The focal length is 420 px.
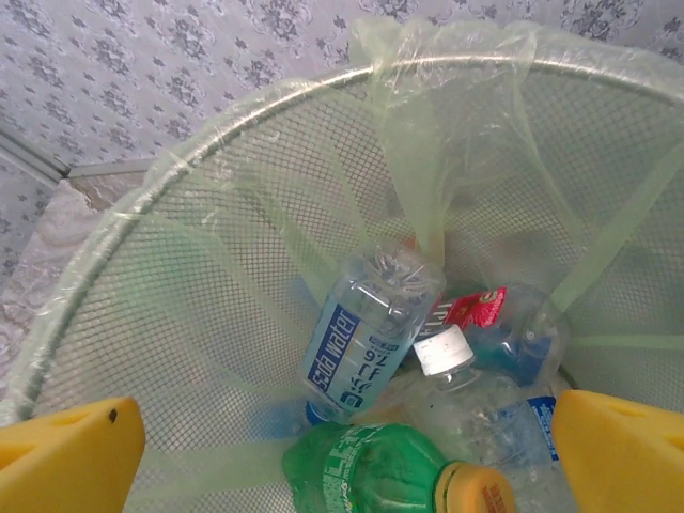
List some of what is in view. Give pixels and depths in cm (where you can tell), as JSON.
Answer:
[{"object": "mesh bin", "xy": [203, 257]}, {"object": "green bottle", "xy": [369, 470], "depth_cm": 21.1}, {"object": "white-capped clear bottle", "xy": [470, 402]}, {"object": "green liner", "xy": [428, 139], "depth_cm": 18.2}, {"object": "blue-labelled clear bottle", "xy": [369, 337]}]

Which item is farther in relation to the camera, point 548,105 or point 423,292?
point 423,292

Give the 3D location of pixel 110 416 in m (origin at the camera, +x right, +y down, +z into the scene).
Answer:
(-0.046, 0.032, 0.082)

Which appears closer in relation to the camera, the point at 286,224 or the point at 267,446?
the point at 286,224

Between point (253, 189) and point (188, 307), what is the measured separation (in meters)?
0.066

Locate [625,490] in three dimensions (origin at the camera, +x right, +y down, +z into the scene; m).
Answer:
(0.049, 0.040, 0.071)

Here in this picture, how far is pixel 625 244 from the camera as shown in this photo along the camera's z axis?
6.87 inches

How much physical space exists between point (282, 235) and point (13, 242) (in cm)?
70.7

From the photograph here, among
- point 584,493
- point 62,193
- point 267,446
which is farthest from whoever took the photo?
point 62,193

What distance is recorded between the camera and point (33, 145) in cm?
70.0

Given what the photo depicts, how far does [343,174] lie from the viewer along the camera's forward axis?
0.683 ft

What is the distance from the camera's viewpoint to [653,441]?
67 millimetres

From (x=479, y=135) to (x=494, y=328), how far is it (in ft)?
0.437

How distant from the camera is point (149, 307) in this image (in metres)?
0.187

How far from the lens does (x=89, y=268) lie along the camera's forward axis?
0.166 metres

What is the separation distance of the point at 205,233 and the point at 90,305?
0.057 meters

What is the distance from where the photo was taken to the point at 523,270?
0.257 metres

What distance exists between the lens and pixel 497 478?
183mm
